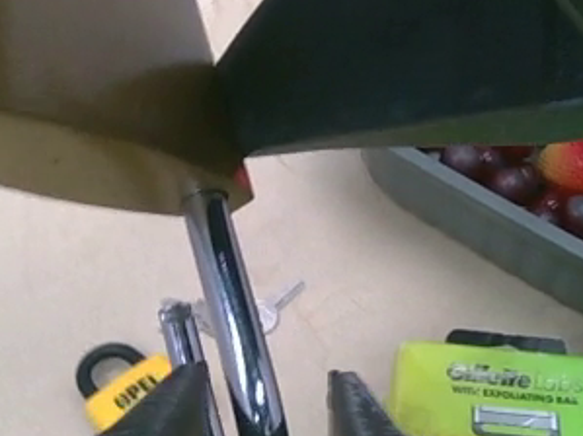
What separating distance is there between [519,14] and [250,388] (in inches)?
2.71

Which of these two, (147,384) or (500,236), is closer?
(147,384)

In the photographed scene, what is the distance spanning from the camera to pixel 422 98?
0.381 ft

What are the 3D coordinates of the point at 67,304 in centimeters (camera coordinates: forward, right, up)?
(39.3, -11.6, -4.5)

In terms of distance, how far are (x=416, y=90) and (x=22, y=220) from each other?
355 mm

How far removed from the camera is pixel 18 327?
38.4cm

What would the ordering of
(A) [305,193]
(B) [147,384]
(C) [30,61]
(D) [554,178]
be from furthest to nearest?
(A) [305,193]
(D) [554,178]
(B) [147,384]
(C) [30,61]

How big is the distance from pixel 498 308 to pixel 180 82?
0.296 meters

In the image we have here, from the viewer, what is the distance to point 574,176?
0.399 meters

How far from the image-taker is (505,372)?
1.006 feet

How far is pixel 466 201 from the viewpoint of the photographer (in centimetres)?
35.6

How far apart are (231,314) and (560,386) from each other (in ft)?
0.723

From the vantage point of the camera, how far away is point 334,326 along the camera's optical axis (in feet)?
1.251

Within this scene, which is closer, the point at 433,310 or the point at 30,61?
the point at 30,61

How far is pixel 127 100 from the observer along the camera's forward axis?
11.4 cm

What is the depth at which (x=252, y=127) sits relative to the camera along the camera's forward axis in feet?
0.444

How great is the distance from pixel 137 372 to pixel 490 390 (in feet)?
0.506

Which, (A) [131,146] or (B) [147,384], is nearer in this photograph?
(A) [131,146]

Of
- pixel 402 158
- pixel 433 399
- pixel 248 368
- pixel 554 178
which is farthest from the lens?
pixel 554 178

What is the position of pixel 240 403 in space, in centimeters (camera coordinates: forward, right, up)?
(12.0, -0.8, -3.0)

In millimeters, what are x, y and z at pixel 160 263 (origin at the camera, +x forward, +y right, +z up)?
(408, -70, -25)

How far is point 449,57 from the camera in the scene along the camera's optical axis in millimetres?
114

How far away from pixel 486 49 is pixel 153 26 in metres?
0.053
